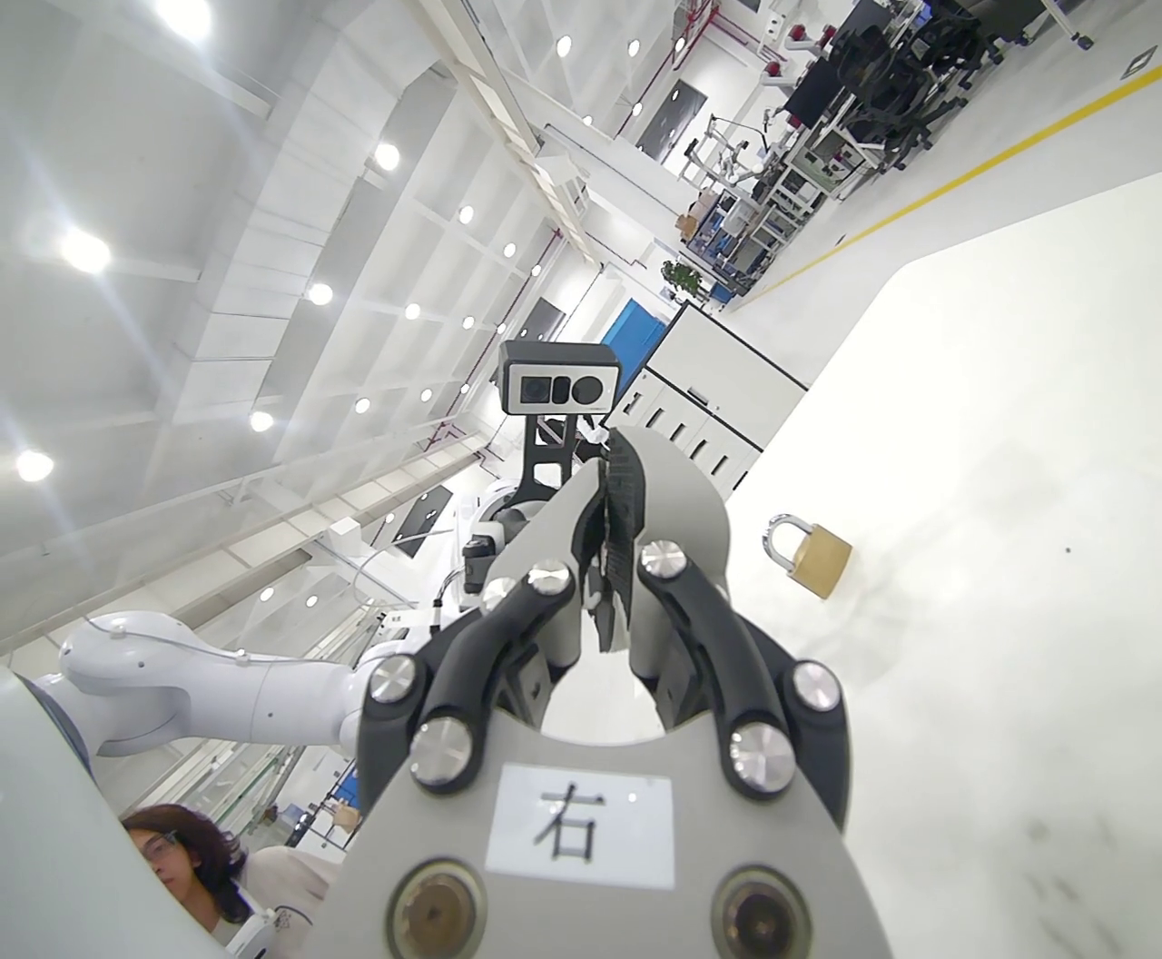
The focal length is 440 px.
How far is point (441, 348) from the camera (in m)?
5.628
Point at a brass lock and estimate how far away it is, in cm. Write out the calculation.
Pixel: (809, 558)
Edge pixels: (788, 575), (821, 526)
Size in the image = sqrt((821 - 788)^2 + (575 - 526)^2) = 59 px
Actual size ≈ 4.3 cm
Depth = focal length * actual size / size in the image = 440 * 4.3 / 59 = 32.1 cm
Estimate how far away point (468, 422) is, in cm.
633.6
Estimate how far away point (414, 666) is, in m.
0.074
